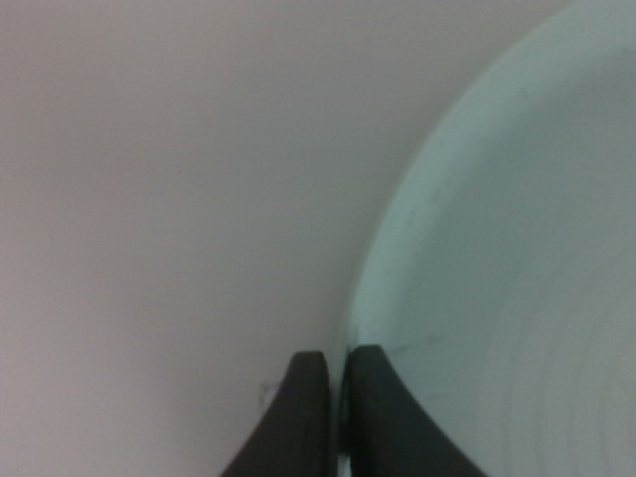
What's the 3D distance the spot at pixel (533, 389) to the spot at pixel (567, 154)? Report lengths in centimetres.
5.1 centimetres
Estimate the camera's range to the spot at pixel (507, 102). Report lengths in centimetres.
13.9 centimetres
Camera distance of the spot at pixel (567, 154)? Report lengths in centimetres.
13.9 centimetres
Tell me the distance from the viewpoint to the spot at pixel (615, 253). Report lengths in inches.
5.6 inches
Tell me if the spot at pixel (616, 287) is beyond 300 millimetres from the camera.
no
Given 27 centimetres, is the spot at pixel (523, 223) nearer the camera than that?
yes
